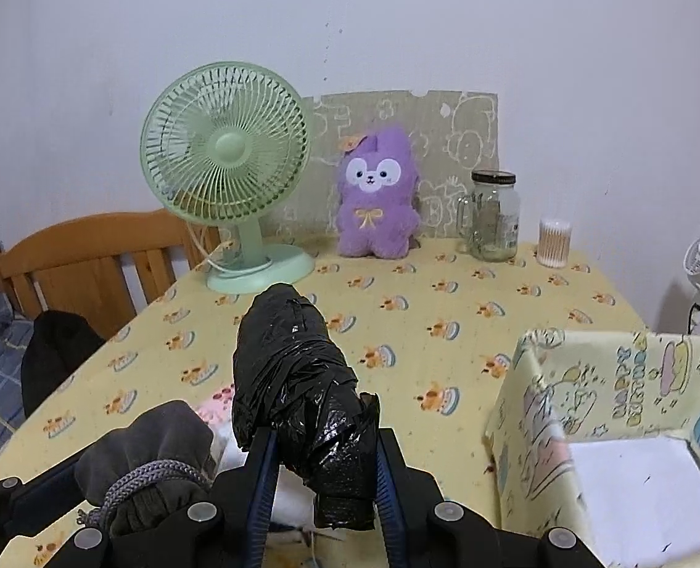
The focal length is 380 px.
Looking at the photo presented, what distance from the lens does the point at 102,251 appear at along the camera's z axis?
2.648 ft

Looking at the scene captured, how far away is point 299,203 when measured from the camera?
0.730 meters

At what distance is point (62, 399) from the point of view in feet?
1.056

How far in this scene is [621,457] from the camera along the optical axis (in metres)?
0.202

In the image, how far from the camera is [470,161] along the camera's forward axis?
0.647 metres

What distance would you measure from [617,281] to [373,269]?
54.0 centimetres

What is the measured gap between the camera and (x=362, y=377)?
1.109ft

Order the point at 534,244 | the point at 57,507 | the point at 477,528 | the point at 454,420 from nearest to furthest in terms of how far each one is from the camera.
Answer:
the point at 477,528, the point at 57,507, the point at 454,420, the point at 534,244

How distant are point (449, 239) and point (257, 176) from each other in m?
0.394

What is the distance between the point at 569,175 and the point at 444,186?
0.817 ft

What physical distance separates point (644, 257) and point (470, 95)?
1.596ft

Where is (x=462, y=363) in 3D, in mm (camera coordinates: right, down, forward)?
(108, 73, 346)

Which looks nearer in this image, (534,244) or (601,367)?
(601,367)

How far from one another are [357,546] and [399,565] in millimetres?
152

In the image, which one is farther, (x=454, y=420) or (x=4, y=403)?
(x=4, y=403)

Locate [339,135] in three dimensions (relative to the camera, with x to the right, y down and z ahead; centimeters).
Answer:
(-1.6, -27.5, 66.7)

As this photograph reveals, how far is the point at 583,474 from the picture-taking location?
198 mm

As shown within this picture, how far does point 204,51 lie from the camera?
0.616 metres

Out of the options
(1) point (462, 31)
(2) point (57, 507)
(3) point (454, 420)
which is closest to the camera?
(2) point (57, 507)

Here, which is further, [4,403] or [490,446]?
[4,403]

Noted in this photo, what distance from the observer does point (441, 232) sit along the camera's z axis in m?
0.709

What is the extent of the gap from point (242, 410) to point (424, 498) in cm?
7.1

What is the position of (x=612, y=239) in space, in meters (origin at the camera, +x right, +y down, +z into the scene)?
(0.532, -0.113, 0.639)
